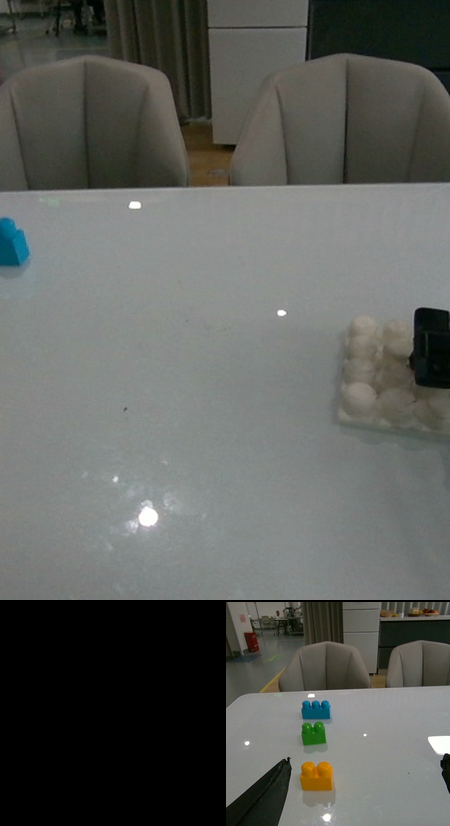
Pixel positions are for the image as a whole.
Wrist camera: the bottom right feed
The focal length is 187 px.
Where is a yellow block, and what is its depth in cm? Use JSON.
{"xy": [316, 776], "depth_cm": 37.3}
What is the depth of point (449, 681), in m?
1.010
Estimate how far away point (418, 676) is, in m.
1.029
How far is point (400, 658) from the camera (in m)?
0.985
